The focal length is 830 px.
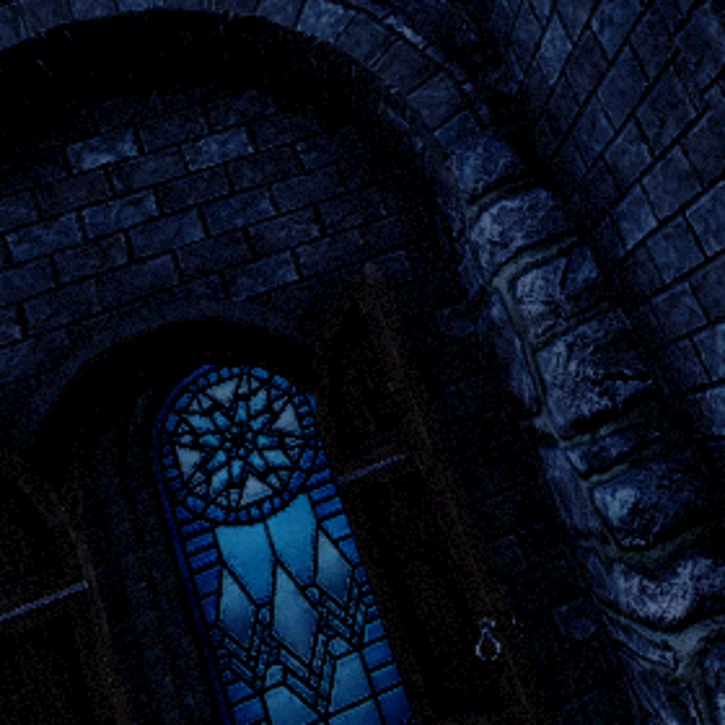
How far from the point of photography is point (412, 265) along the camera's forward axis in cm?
432

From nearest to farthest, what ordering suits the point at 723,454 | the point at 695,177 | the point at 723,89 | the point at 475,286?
the point at 723,89
the point at 695,177
the point at 723,454
the point at 475,286

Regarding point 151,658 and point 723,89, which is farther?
point 151,658

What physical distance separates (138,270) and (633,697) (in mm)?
3085

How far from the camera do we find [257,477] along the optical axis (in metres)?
6.48

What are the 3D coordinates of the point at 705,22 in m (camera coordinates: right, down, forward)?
(0.92, -0.91, 2.03)

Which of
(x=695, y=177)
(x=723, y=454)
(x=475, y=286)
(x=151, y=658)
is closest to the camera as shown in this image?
(x=695, y=177)

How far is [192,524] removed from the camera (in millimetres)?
6439

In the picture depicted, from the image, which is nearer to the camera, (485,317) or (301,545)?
(485,317)

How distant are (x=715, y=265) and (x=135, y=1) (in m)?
2.82

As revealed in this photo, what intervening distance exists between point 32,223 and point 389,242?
1822 millimetres

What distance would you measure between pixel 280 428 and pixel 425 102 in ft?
11.3

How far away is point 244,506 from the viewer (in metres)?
6.46

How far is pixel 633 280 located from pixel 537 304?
0.40 metres

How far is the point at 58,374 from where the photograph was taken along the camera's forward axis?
13.5 ft

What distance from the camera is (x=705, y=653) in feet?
10.5

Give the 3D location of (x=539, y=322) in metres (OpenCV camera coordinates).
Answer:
(0.74, -0.18, 3.40)

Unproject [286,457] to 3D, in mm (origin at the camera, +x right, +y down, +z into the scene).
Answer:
(-536, 636, 6506)

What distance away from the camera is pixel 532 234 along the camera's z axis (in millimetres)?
3405

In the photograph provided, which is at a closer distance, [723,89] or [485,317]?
[723,89]

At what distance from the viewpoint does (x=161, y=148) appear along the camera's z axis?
173 inches

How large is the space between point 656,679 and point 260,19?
329 centimetres

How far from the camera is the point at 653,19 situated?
2.30 metres
